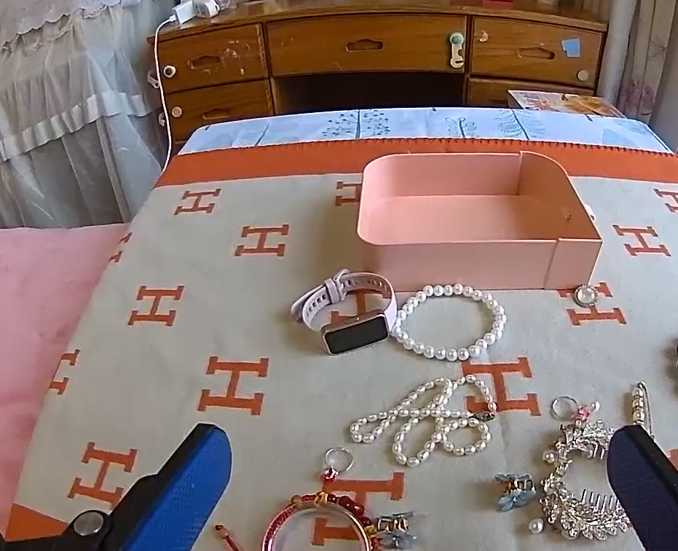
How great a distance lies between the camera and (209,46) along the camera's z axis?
1039 millimetres

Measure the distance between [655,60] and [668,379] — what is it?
0.978 metres

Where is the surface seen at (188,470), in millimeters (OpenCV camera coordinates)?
(-35, 43, 91)

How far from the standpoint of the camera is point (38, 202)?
1.301m

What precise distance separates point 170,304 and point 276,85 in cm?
92.3

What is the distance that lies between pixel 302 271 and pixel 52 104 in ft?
4.018

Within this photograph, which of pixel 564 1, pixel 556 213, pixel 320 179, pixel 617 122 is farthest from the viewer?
pixel 564 1

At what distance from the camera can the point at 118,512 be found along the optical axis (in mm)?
72

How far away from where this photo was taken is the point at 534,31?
2.898 feet

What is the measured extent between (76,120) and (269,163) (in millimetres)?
986

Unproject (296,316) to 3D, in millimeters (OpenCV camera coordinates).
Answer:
(-31, 30, 327)

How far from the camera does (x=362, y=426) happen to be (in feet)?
0.850

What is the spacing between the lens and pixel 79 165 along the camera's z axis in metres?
1.219

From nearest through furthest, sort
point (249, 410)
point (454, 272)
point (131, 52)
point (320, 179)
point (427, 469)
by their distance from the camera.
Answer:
point (427, 469)
point (249, 410)
point (454, 272)
point (320, 179)
point (131, 52)

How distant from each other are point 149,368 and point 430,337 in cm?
20.9

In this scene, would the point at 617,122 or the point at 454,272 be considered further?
the point at 617,122

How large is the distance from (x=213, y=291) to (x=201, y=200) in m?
0.151

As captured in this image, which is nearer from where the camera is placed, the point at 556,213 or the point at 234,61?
the point at 556,213

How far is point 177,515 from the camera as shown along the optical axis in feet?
0.270

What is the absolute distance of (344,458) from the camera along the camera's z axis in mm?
245

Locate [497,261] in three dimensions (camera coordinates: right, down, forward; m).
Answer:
(0.112, -0.011, 0.306)

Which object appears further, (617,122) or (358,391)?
(617,122)

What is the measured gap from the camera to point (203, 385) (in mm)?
295
